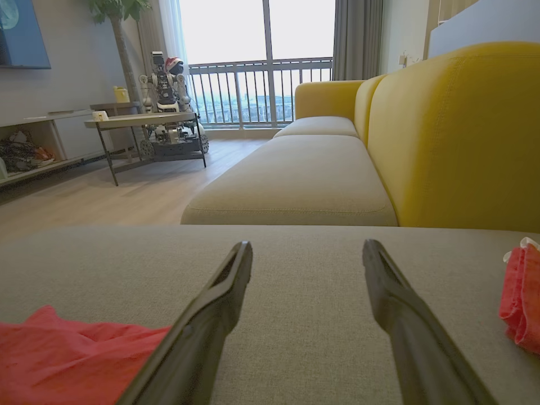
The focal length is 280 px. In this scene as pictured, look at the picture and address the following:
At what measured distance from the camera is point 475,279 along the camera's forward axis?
31.1 cm

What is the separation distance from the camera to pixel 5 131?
7.704 ft

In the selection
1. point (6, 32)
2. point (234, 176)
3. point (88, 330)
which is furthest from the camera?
point (6, 32)

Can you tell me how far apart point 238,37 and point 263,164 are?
3.347m

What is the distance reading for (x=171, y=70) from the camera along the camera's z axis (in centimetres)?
311.0

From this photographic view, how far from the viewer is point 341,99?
8.361 feet

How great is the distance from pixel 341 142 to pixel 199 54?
3.310m

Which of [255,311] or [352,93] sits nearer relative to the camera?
[255,311]

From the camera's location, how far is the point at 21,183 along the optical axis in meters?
2.543

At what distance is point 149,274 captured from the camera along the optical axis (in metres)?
0.386

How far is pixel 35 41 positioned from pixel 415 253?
334.6 cm

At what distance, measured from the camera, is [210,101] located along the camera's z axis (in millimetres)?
3985

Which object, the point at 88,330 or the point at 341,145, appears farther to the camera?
the point at 341,145

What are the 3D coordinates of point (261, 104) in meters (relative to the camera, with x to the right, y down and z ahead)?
(-0.102, -1.332, 3.824)

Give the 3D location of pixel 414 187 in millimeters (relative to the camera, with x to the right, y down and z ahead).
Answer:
(319, -34, 585)

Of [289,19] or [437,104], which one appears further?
[289,19]

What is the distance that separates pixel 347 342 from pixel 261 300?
0.103 meters

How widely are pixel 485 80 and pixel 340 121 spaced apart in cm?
171.3

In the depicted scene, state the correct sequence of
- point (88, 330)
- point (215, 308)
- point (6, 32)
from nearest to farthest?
point (215, 308) → point (88, 330) → point (6, 32)

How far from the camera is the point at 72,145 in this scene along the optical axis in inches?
98.01

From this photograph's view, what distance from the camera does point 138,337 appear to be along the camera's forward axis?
268 millimetres

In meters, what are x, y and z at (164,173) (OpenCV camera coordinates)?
(-0.868, -0.240, 2.433)

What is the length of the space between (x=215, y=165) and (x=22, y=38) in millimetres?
1831
